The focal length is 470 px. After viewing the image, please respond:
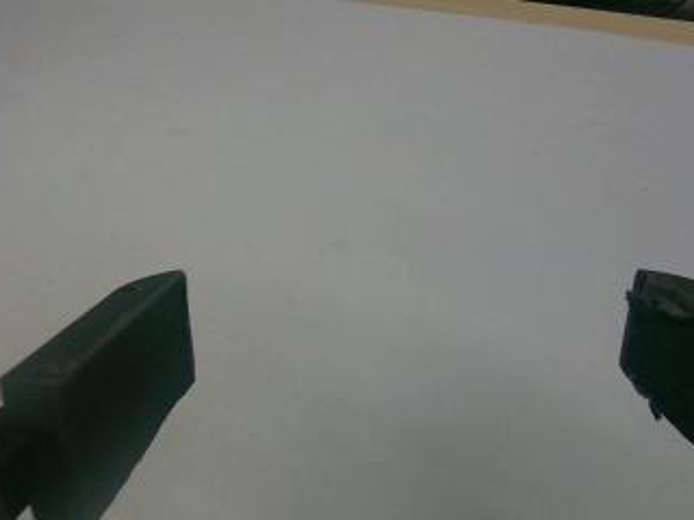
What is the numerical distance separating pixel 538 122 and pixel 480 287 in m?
0.140

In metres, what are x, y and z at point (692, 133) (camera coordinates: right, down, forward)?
(0.213, -0.078, 0.282)

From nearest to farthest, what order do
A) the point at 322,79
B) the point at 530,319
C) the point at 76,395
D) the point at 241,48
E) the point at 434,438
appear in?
the point at 76,395 → the point at 434,438 → the point at 530,319 → the point at 322,79 → the point at 241,48

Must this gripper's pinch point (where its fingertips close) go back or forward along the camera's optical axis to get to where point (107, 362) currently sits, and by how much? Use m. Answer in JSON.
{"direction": "back", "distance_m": 0.042}

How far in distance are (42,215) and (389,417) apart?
0.234 meters

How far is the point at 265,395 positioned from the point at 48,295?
0.426 ft

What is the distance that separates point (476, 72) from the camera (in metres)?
0.341

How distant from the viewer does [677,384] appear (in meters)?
0.075

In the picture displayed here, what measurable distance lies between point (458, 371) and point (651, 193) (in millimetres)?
156

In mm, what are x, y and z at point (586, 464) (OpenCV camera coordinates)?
(89, 76, 170)

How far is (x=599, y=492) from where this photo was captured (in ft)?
0.539

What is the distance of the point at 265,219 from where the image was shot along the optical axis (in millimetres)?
263

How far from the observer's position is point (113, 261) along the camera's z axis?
252 millimetres

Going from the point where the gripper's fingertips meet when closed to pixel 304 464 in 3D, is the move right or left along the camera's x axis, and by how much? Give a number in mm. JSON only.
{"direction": "left", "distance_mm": 28}

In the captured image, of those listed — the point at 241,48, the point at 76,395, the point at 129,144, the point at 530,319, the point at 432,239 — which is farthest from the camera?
the point at 241,48

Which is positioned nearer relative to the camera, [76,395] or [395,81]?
[76,395]

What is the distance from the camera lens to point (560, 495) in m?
0.165

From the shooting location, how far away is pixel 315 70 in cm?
36.0

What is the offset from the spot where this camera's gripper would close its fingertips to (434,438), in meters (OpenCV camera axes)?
(0.022, 0.063, 0.069)

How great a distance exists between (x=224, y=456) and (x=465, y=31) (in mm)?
359

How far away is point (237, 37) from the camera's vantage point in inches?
15.96

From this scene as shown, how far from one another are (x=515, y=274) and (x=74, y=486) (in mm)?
203

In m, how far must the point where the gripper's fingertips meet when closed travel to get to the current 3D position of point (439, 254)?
0.131

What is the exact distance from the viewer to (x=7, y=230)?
275 mm

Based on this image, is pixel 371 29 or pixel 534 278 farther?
pixel 371 29

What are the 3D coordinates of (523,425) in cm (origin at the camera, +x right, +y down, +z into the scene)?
(6.9, 6.5, 18.1)

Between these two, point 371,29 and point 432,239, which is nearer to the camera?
point 432,239
